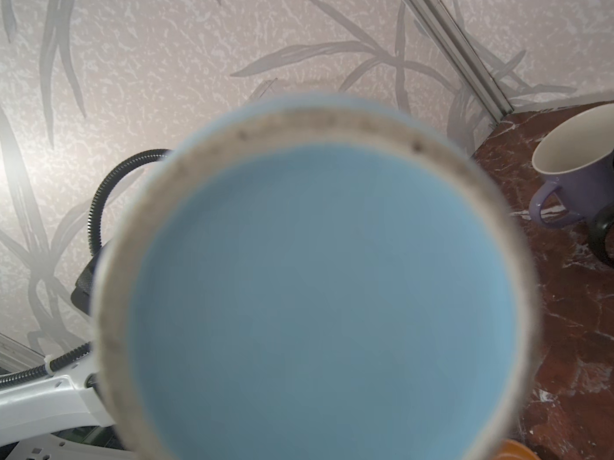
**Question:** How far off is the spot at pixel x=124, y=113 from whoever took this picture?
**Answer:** About 55.0 cm from the camera.

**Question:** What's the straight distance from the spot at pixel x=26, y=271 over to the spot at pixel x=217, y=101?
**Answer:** approx 49.2 cm

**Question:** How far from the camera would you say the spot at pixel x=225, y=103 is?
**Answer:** That's 57.2 cm.

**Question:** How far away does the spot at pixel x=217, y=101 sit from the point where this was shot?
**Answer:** It's roughly 56.9 cm from the lens.

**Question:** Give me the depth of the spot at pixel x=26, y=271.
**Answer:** Somewhere near 59.0 cm.

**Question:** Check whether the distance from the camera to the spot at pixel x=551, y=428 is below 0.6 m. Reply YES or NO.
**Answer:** YES

